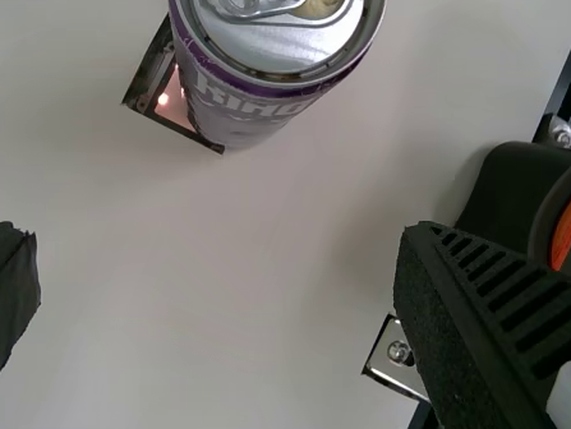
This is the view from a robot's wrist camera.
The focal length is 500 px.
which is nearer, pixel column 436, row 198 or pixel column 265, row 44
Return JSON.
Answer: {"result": "pixel column 265, row 44"}
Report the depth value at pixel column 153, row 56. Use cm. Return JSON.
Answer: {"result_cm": 26.1}
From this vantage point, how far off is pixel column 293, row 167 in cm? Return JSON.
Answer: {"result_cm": 27.8}
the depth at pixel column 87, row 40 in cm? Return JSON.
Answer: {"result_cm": 25.4}
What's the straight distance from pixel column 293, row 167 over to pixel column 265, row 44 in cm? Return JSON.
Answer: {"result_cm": 15.7}
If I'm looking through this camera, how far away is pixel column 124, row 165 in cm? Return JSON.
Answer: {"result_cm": 26.1}
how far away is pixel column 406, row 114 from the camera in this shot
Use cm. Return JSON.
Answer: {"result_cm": 29.0}
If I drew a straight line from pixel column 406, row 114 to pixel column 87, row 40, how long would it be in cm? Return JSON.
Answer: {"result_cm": 18.2}
